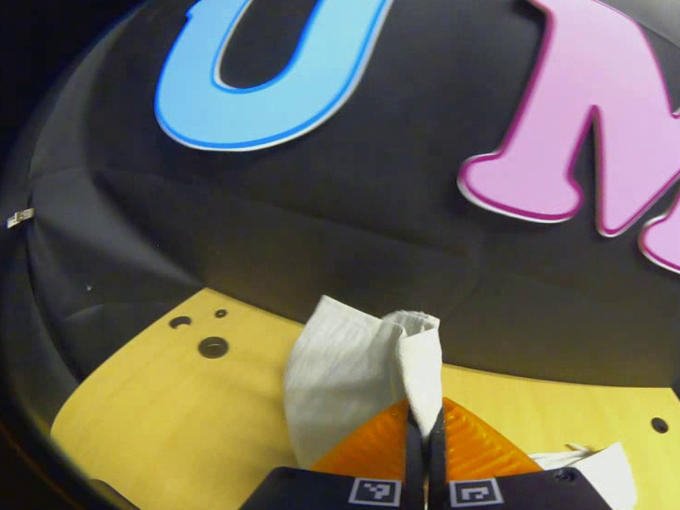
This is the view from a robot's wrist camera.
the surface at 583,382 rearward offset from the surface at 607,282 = 12 centimeters
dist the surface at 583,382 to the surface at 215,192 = 69 centimeters
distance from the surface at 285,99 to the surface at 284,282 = 27 centimeters
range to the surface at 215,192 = 35 centimeters
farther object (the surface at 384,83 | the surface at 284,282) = the surface at 284,282
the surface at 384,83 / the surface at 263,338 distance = 46 centimeters
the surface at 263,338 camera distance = 49 centimeters
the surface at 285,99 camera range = 25 centimeters
